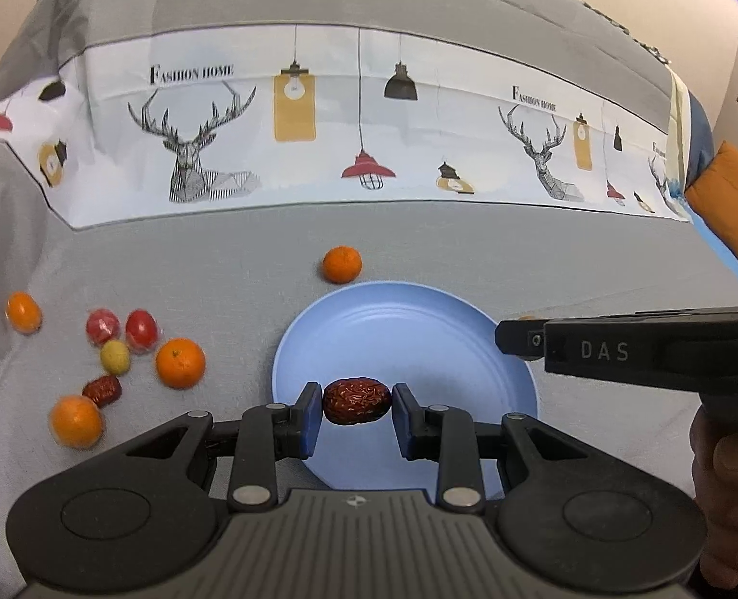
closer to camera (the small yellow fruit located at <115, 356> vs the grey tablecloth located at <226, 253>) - the small yellow fruit
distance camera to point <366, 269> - 36.3 cm
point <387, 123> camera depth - 50.6 cm
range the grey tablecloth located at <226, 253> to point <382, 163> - 27.6 cm
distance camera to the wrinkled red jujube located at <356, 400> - 13.3 cm
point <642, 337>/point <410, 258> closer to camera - point <642, 337>
